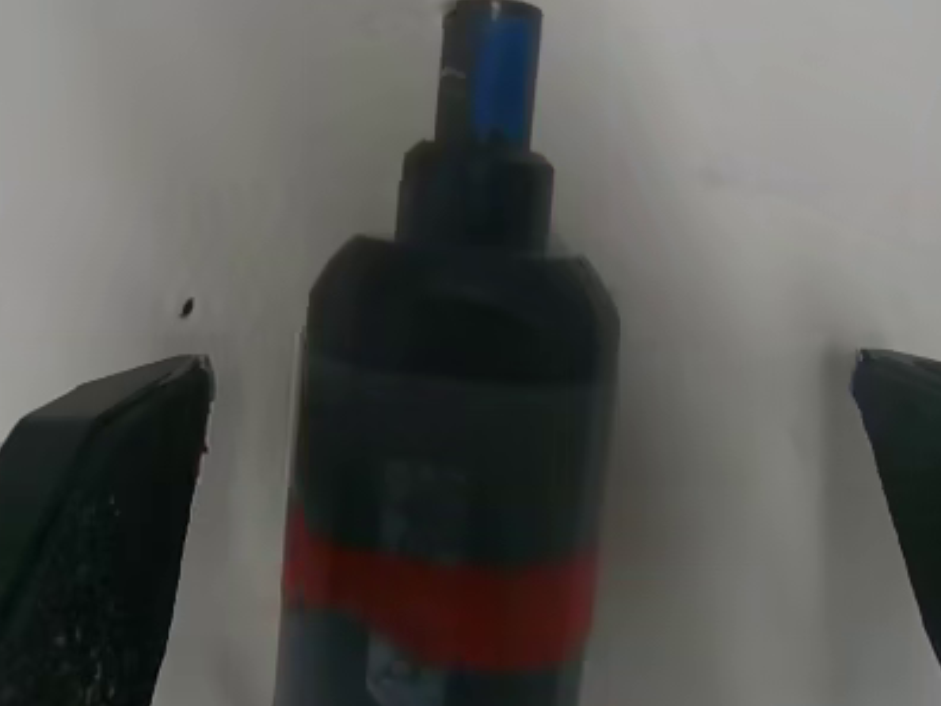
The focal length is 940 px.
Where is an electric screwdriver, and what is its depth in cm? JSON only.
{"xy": [445, 524], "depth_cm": 8.5}
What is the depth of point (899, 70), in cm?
10.5
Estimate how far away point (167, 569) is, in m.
0.087
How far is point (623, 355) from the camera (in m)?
0.112
